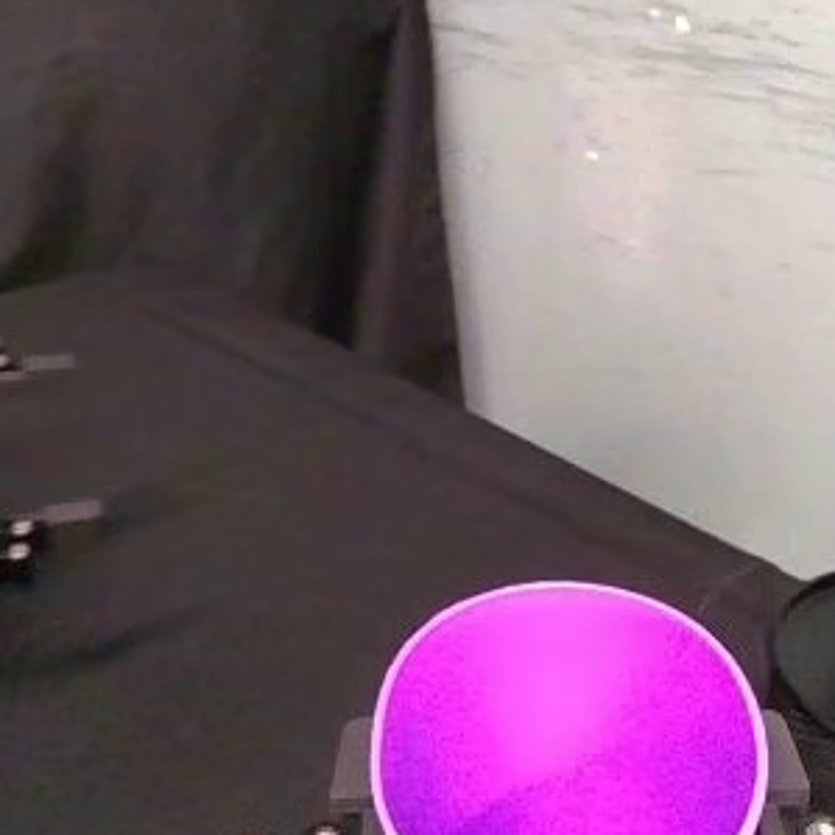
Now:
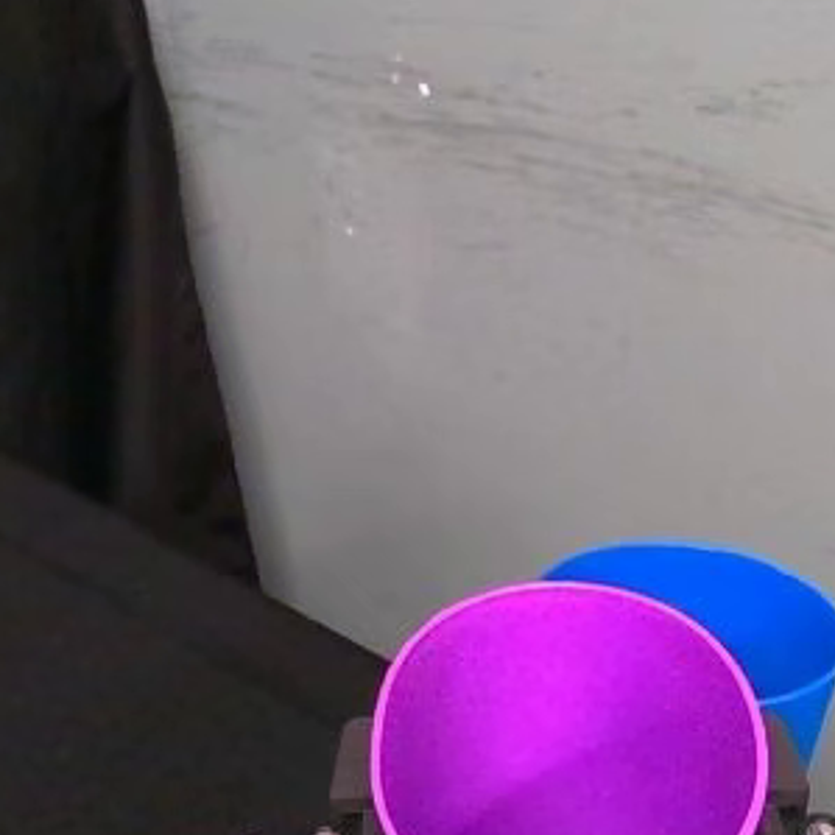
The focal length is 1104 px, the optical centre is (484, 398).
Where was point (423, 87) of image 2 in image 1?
[681, 22]
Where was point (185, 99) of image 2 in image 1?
[446, 30]
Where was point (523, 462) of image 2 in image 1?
[740, 374]
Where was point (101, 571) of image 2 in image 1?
[395, 416]
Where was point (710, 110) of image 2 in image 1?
out of view
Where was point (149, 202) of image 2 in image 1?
[406, 122]
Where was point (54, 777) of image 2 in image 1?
[381, 559]
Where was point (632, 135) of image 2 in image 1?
out of view
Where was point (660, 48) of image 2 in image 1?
out of view
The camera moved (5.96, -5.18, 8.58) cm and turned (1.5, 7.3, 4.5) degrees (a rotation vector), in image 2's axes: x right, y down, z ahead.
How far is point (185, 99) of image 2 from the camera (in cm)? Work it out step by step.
Match in image 1: (446, 30)
Lens distortion: small
With the camera's turn undone = (446, 30) rotated by (-1.5, -7.3, -4.5) degrees = (277, 67)
Shift in x = 277 − 185 = 92 px
Pixels from centre = 277 − 484 = -207 px
Depth = (focal length × move right − pixels from centre × move ahead) ÷ shift = (1104 × 5.96 − (-207) × 8.58) ÷ 92 = (6579.84 − (-1776.06)) ÷ 92 = 8355.9 ÷ 92 = 90.8 cm
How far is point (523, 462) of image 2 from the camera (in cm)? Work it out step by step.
Match in image 1: (740, 374)
Lens distortion: small
With the camera's turn undone = (740, 374) rotated by (-1.5, -7.3, -4.5) degrees = (594, 389)
Shift in y = 389 − 462 = -73 px
Pixels from centre = 389 − 398 = -9 px
Depth = (focal length × move down − pixels from centre × move ahead) ÷ shift = (1104 × (-5.18) − (-9) × 8.58) ÷ (-73) = (-5718.72 − (-77.22)) ÷ (-73) = -5641.5 ÷ (-73) = 77.3 cm
